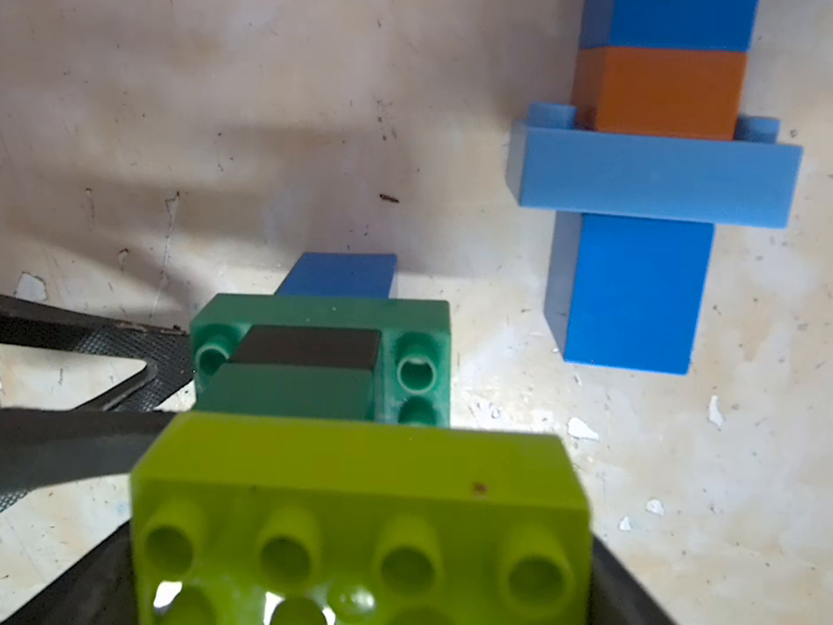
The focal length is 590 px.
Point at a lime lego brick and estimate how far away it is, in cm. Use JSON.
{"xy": [407, 543], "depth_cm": 7.6}
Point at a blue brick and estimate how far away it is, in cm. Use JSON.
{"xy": [659, 0], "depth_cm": 13.7}
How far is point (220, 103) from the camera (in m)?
0.190
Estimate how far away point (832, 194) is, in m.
0.169
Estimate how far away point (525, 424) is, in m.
0.199
